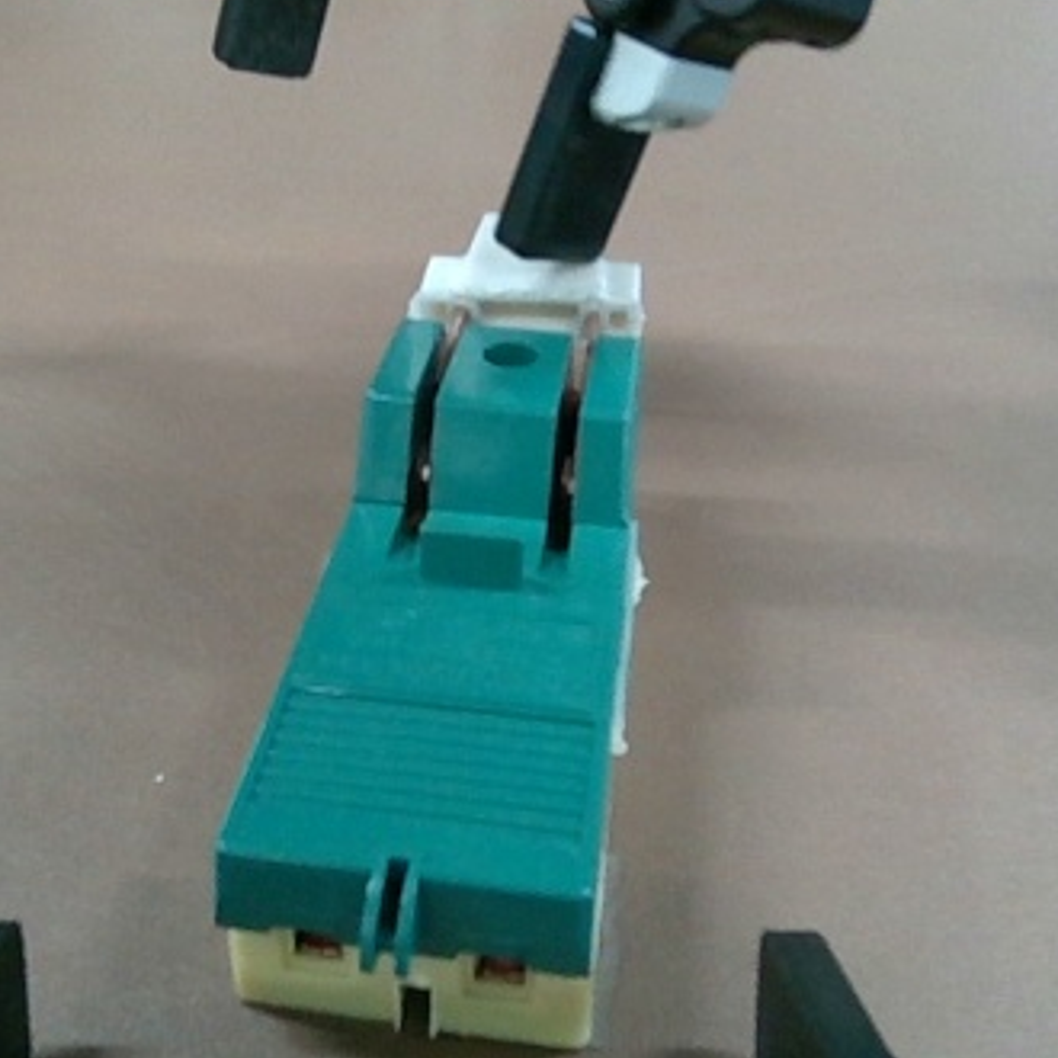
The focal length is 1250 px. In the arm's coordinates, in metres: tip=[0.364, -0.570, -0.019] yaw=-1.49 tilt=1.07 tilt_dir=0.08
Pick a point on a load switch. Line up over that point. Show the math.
Load switch: pixel (450, 681)
Where the gripper would land: (390, 1003)
Offset right in the picture ~ 0.009 m
Offset up in the picture ~ 0.021 m
Picture right, in the arm's axes = (cos(yaw), sin(yaw)) = (cos(-1.49), sin(-1.49)) = (0.081, -0.997)
Picture up, in the arm's axes = (-sin(yaw), cos(yaw)) = (0.997, 0.081)
Move = offset right * picture right + offset up * picture up = 0.009 * (0.081, -0.997) + 0.021 * (0.997, 0.081) = (0.022, -0.007) m
Goal = tip + move = (0.364, -0.570) + (0.022, -0.007) = (0.386, -0.577) m
Distance to move = sqrt(0.022**2 + (-0.007)**2) = 0.023 m
Lined up before moving (within 0.02 m)? 0.023 >= 0.02, so no
